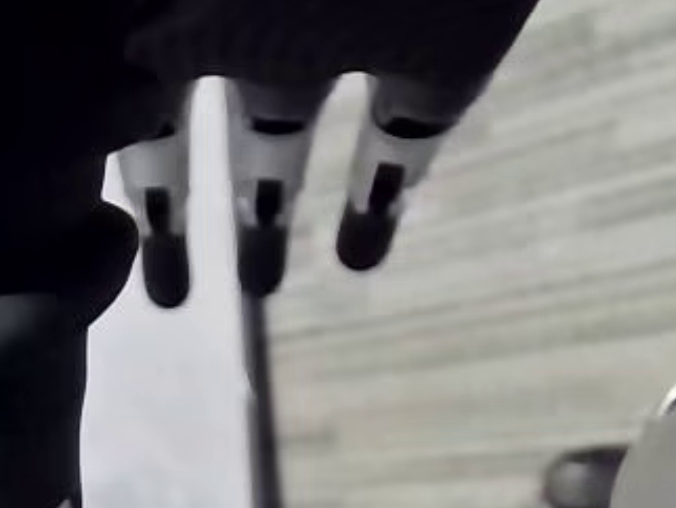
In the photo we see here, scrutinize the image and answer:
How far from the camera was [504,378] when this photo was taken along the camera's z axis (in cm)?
58.5

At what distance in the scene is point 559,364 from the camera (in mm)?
573

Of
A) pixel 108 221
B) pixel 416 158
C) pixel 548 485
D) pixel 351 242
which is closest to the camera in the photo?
pixel 108 221

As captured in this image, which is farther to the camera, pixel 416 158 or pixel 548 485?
pixel 548 485

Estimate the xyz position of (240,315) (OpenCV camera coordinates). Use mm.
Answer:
(-104, 65, 665)

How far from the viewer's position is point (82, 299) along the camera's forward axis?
2.34 inches

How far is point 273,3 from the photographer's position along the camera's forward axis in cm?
7.5

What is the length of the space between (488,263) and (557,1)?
257 mm

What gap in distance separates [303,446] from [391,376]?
11.7cm

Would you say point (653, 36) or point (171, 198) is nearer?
point (171, 198)

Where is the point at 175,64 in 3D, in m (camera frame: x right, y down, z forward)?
(-0.019, -0.021, 0.074)

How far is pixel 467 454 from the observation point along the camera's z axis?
574 mm

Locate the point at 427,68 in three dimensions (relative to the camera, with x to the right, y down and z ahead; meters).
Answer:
(0.011, -0.024, 0.094)

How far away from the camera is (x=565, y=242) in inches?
23.88

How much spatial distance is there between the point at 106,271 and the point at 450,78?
0.058 m

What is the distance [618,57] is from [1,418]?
676mm

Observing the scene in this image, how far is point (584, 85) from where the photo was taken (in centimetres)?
64.9

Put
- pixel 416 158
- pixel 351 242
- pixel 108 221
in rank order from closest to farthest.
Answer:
pixel 108 221, pixel 416 158, pixel 351 242

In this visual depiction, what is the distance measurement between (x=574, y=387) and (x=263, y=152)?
0.502 meters

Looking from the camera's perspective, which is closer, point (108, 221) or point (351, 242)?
point (108, 221)

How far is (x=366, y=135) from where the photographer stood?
0.452 ft

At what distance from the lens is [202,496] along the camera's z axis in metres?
0.522

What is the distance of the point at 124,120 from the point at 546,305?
57.3 centimetres
